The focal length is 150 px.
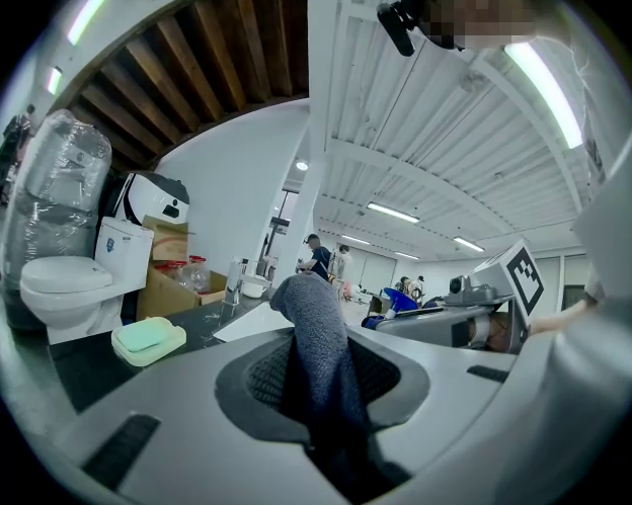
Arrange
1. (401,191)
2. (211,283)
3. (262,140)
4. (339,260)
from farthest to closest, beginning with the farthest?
1. (339,260)
2. (401,191)
3. (262,140)
4. (211,283)

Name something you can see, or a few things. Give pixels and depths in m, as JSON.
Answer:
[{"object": "cloth", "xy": [322, 358], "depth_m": 0.076}]

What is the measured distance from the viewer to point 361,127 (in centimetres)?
159.7

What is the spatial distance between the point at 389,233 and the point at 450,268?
8.362 ft

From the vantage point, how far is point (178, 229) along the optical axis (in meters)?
0.859

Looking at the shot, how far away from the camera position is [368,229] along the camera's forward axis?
14.506 ft

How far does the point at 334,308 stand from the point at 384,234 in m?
4.790

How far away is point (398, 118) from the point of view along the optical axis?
4.274ft

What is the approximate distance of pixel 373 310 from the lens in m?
3.965

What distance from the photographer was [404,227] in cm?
394.9

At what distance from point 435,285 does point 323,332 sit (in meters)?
5.866

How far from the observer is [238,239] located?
119.8cm

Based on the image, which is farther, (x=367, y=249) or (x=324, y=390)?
(x=367, y=249)

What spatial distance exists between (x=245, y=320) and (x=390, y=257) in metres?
5.061

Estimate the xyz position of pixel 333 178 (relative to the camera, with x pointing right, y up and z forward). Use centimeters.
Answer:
(36.3, 153.7, 297.2)

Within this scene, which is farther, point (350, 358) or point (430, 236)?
point (430, 236)

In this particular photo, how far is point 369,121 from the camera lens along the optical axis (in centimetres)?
148.4

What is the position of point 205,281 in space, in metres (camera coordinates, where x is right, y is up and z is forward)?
(-0.885, -0.234, 1.058)
